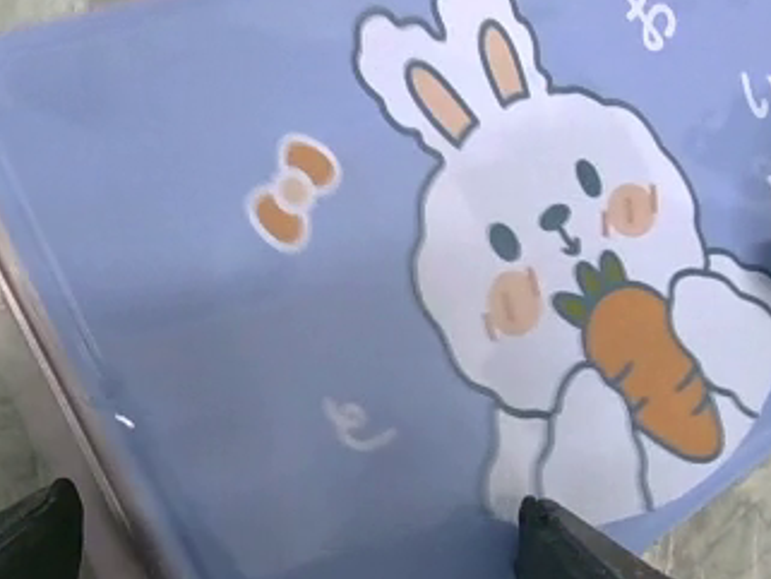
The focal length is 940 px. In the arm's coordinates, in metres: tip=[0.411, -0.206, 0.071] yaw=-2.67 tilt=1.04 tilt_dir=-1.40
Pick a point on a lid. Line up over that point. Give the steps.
Lid: pixel (397, 229)
Going straight down, the gripper lands at: (295, 514)
Gap right in the image ≈ 0.012 m
Gap up in the image ≈ 0.045 m
Image right, in the arm's axes = (cos(yaw), sin(yaw)) = (cos(-2.67), sin(-2.67)) = (-0.891, -0.454)
Image up, in the arm's axes = (-sin(yaw), cos(yaw)) = (0.454, -0.891)
Move = gap right × image right + gap up × image up = 0.012 × (-0.891, -0.454) + 0.045 × (0.454, -0.891) = (0.010, -0.046) m
New position = tip + move = (0.411, -0.206) + (0.010, -0.046) = (0.421, -0.252) m
Distance to move = √(0.010² + (-0.046)²) = 0.047 m
Lined up already (within 0.02 m)? 0.047 ≥ 0.02, so no
